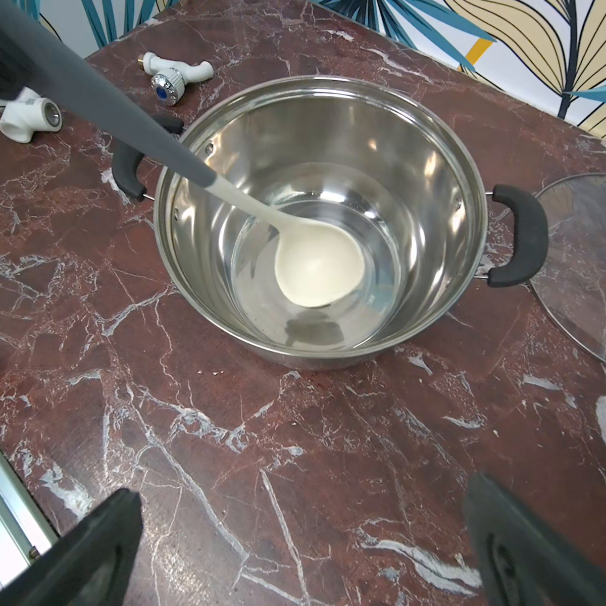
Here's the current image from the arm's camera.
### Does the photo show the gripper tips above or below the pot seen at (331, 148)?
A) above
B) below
B)

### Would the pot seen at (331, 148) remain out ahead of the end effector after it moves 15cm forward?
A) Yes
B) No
A)

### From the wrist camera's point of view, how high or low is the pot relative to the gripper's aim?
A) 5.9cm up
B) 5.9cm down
A)

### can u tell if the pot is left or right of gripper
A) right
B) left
A)

